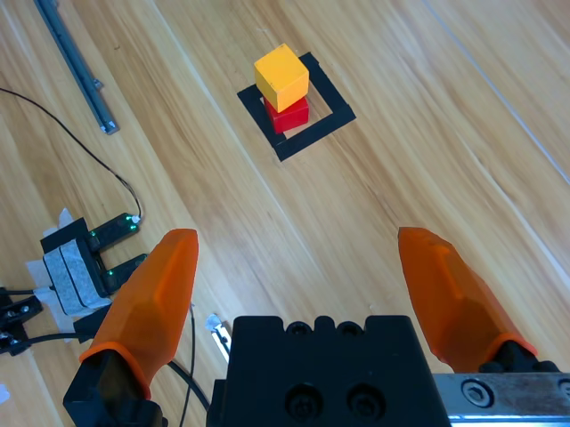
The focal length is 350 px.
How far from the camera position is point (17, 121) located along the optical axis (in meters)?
0.423

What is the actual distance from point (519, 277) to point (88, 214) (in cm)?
48.1

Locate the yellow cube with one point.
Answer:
[282,78]

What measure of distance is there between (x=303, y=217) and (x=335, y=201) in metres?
0.040

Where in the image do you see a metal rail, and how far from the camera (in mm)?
(75, 66), 416 mm

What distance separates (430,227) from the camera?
1.245 feet

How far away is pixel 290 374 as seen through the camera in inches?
2.73

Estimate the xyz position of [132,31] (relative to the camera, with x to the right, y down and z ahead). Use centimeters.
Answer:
(-19.3, -24.0, 43.7)

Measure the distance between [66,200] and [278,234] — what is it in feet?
0.825

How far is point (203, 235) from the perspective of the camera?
0.390 m

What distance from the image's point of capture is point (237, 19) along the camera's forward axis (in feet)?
1.421

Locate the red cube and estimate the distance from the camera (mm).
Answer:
(290,116), 377 mm

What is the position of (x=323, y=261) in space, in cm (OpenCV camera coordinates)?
(4.2, 4.4, 37.9)

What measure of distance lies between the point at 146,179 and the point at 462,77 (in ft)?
1.274

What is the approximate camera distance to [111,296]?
0.381m

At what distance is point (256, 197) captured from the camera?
0.394 meters

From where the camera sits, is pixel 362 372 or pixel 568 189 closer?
pixel 362 372

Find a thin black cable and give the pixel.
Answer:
[80,142]

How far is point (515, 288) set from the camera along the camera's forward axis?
365 millimetres

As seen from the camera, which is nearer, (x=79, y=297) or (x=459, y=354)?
(x=459, y=354)

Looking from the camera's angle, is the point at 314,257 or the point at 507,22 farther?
the point at 507,22
